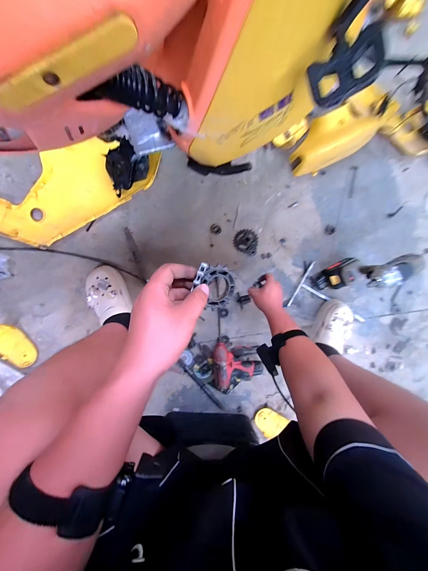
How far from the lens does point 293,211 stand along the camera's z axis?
786 millimetres

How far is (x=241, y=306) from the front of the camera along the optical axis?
796 millimetres

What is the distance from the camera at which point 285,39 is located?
0.276m

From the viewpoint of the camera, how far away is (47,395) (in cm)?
26.9

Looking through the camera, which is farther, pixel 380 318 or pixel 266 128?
pixel 380 318

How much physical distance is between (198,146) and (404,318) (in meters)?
1.011

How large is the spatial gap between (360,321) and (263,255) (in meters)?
0.475

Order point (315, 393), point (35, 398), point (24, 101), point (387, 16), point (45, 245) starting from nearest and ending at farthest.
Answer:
1. point (24, 101)
2. point (35, 398)
3. point (315, 393)
4. point (45, 245)
5. point (387, 16)

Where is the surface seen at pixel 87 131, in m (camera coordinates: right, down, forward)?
(-0.202, -0.246, 0.350)

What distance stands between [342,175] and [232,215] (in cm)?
43.9

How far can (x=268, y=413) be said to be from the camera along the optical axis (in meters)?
0.829

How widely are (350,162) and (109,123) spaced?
0.832 m

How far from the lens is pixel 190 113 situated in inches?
13.89

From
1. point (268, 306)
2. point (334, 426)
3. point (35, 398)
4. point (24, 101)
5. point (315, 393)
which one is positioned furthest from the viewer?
point (268, 306)

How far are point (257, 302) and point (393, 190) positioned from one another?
74.7cm

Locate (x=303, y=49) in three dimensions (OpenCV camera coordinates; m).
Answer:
(0.119, -0.313, 0.291)

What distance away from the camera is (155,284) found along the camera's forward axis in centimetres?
24.3

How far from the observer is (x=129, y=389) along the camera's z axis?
204 millimetres

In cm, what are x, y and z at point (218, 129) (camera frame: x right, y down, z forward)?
(0.9, -28.2, 39.6)

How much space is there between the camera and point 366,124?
674 millimetres

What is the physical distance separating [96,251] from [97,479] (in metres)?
0.702

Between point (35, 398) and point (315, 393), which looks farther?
point (315, 393)

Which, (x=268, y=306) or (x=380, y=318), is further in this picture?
(x=380, y=318)
